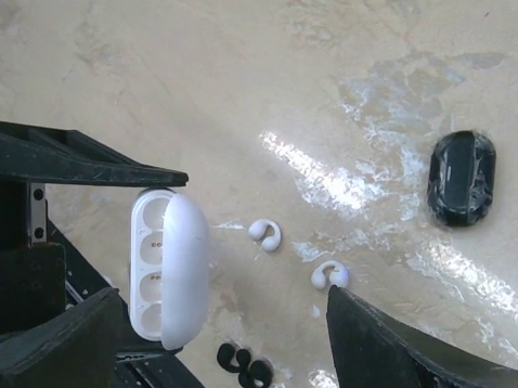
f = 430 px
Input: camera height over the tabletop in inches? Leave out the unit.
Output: 13.0
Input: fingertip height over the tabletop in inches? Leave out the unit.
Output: 7.6
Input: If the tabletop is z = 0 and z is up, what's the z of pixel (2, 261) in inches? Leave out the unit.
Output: 7.6
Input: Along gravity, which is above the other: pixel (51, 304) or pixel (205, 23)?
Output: pixel (51, 304)
